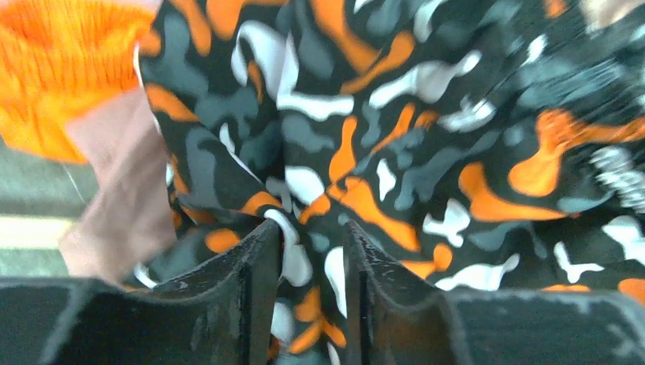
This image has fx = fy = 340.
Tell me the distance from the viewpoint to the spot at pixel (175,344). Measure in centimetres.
Approximately 6 centimetres.
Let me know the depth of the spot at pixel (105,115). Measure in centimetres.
I'd estimate 27 centimetres.
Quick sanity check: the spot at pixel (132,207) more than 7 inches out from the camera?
Yep
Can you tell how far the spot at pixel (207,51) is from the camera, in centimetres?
About 19 centimetres.
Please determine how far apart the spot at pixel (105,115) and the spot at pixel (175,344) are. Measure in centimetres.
I'd say 26 centimetres.
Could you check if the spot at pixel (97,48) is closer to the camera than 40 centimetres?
Yep
